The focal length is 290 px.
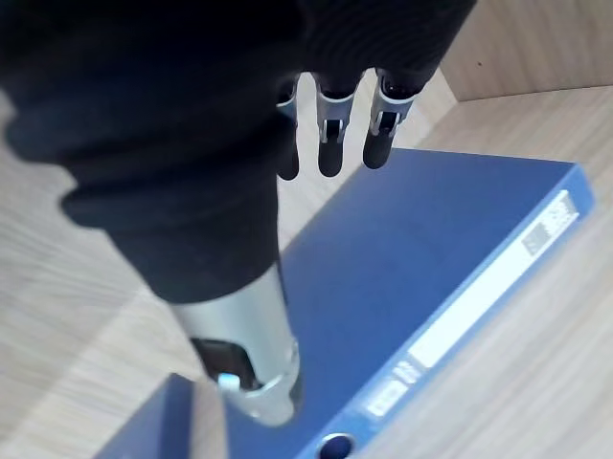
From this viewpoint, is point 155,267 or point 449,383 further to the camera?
point 449,383

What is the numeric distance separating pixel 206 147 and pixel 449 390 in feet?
0.66

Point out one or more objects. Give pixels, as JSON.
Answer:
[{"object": "flat blue plastic folder", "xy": [412, 277]}]

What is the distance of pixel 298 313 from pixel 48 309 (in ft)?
0.93

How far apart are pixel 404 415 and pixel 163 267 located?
0.19 meters

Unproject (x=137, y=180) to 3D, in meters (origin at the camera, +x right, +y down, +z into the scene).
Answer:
(-0.028, -0.011, 0.052)

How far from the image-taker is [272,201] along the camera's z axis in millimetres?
70

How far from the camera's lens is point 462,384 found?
176mm

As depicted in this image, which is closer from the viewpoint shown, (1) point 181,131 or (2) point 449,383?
(1) point 181,131

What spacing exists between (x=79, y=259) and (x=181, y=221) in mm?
342

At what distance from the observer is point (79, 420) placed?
1.268 feet

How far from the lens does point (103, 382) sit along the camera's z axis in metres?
0.38

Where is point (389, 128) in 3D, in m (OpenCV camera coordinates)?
(0.045, -0.055, 0.142)

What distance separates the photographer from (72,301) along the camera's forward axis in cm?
33.4

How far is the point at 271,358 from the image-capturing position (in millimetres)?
115

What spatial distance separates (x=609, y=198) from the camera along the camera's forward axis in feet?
0.59

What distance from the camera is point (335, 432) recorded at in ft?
0.63

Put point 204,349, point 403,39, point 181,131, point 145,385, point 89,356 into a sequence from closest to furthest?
point 181,131
point 403,39
point 204,349
point 89,356
point 145,385
